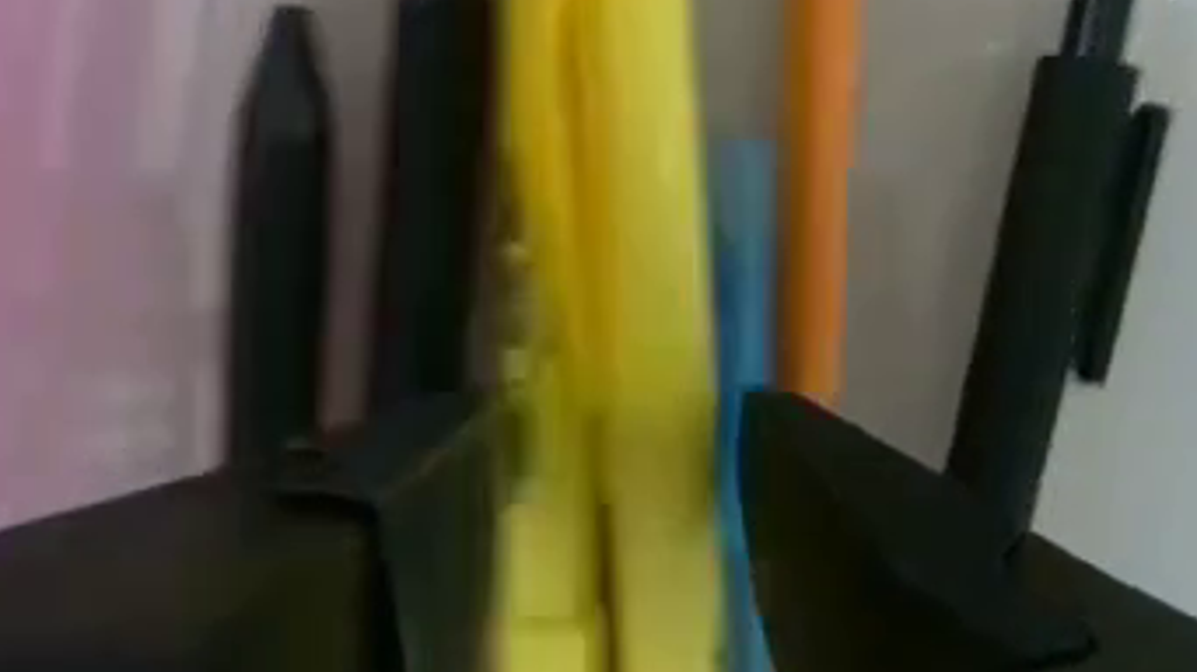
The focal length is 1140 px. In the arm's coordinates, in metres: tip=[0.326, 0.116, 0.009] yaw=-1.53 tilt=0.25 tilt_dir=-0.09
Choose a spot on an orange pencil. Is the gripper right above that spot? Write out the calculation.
Orange pencil: at (824, 29)
Spot straight below the gripper: (626, 446)
Error right in the image: about 0.021 m
Error up in the image: about 0.040 m
Image right, in the arm's axes = (cos(yaw), sin(yaw)) = (cos(-1.53), sin(-1.53)) = (0.041, -0.999)
Image up, in the arm's axes = (-sin(yaw), cos(yaw)) = (0.999, 0.041)
Move = error right * image right + error up * image up = 0.021 * (0.041, -0.999) + 0.040 * (0.999, 0.041) = (0.041, -0.019) m
Goal = tip + move = (0.326, 0.116) + (0.041, -0.019) = (0.367, 0.097) m
Length of the move = sqrt(0.041^2 + (-0.019)^2) = 0.045 m
Lined up (within 0.02 m)? 0.045 >= 0.02, so no
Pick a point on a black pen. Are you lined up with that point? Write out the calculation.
Black pen: at (1044, 257)
Spot straight below the gripper: (626, 446)
Error right in the image: about 0.045 m
Error up in the image: about 0.017 m
Image right, in the arm's axes = (cos(yaw), sin(yaw)) = (cos(-1.53), sin(-1.53)) = (0.041, -0.999)
Image up, in the arm's axes = (-sin(yaw), cos(yaw)) = (0.999, 0.041)
Move = error right * image right + error up * image up = 0.045 * (0.041, -0.999) + 0.017 * (0.999, 0.041) = (0.019, -0.044) m
Goal = tip + move = (0.326, 0.116) + (0.019, -0.044) = (0.345, 0.072) m
Length of the move = sqrt(0.019^2 + (-0.044)^2) = 0.048 m
Lined up (within 0.02 m)? 0.048 >= 0.02, so no
